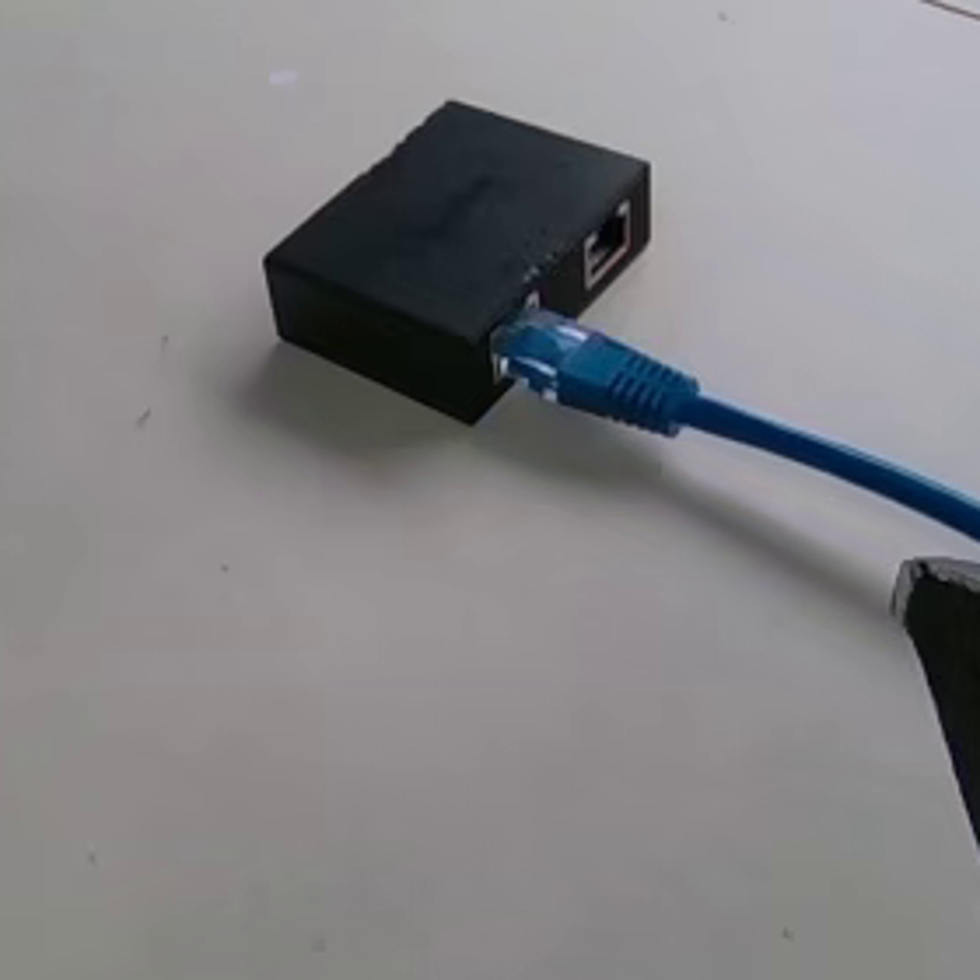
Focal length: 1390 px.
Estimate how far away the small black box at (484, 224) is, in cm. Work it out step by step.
Real size ≈ 6.0 cm
Edge pixels: (344, 365), (569, 140)
Apparent size = √((569 - 344)² + (365 - 140)²) = 318 px
Distance = focal length · real size / apparent size = 1390 · 6.0 / 318 = 26.2 cm
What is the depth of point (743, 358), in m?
0.239
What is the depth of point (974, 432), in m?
0.220
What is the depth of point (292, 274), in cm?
24.9
